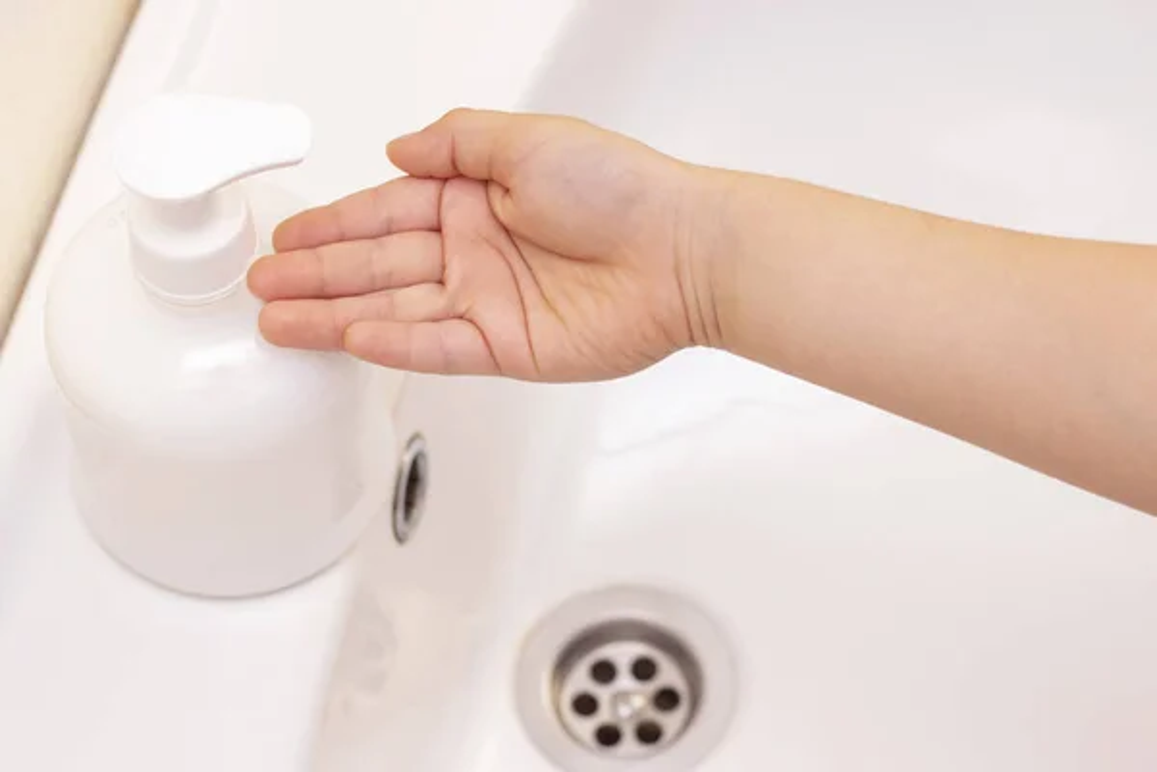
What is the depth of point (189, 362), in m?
0.55
